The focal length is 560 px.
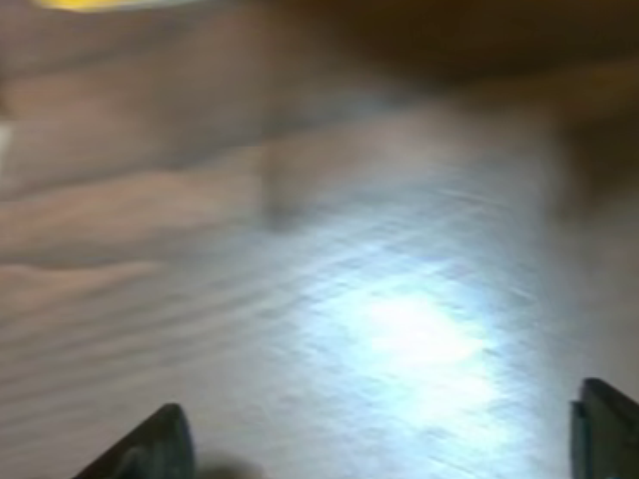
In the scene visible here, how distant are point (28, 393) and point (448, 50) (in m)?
0.144

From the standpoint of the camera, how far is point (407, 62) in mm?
108

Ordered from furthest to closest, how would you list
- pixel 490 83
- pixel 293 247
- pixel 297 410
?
pixel 297 410, pixel 293 247, pixel 490 83

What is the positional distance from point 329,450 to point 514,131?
9.8 cm

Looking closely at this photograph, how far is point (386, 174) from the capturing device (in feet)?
0.390

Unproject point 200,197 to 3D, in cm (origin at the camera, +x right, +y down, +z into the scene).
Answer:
(-2.6, -1.0, 12.8)

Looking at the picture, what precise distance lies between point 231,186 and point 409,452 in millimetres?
85

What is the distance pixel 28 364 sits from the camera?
158 mm

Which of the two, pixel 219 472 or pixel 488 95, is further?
pixel 219 472

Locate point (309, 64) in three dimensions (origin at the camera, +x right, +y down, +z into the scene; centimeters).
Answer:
(-0.2, -3.5, 11.2)

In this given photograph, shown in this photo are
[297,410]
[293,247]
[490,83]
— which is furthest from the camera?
[297,410]

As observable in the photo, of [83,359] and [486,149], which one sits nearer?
[486,149]

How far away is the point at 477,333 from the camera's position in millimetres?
131

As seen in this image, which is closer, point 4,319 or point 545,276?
point 545,276

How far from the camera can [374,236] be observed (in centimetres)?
12.5

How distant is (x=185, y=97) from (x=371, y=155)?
4.1 cm

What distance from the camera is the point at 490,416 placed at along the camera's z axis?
141 millimetres

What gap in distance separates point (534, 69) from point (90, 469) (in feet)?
0.325

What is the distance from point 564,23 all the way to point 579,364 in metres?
0.079

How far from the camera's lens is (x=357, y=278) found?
130 millimetres

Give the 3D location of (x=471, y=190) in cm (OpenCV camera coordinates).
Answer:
(3.3, -1.0, 11.7)

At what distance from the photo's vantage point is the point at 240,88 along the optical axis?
0.116 metres

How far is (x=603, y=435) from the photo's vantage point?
0.078 meters
